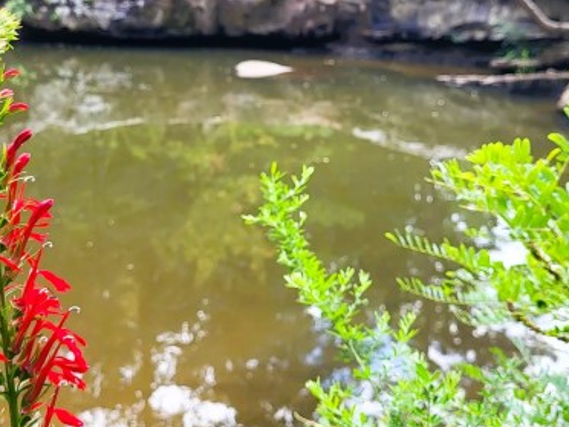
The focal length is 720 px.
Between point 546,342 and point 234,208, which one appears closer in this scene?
point 546,342

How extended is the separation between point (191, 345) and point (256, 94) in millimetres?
5618

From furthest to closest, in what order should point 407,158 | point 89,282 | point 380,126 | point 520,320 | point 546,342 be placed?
1. point 380,126
2. point 407,158
3. point 89,282
4. point 546,342
5. point 520,320

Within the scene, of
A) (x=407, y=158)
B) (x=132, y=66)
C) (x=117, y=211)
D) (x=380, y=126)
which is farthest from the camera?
(x=132, y=66)

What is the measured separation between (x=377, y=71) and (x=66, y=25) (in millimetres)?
4699

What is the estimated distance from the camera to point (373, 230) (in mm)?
4260

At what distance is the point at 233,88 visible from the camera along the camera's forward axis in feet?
28.1

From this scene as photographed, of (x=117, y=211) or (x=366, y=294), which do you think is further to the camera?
(x=117, y=211)

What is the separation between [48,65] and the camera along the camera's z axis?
31.5 ft

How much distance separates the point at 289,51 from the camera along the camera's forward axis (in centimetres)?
1183

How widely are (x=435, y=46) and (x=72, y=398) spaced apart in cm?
963

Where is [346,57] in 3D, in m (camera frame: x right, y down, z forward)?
(0.99, -2.48, 11.43)

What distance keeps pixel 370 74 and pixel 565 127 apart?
3711 mm

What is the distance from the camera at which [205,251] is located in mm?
3877

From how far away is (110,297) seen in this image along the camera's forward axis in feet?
10.9

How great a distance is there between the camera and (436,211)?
182 inches

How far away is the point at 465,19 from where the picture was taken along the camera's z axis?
1036 cm

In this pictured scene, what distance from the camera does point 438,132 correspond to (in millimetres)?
6747

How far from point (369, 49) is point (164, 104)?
5152mm

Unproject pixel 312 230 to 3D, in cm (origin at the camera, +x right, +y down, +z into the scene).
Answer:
(17, 10, 426)

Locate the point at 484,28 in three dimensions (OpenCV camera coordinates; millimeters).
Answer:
(2850, -2645, 10230)

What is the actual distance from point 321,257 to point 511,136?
3.34 metres

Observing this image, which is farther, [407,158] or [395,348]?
[407,158]
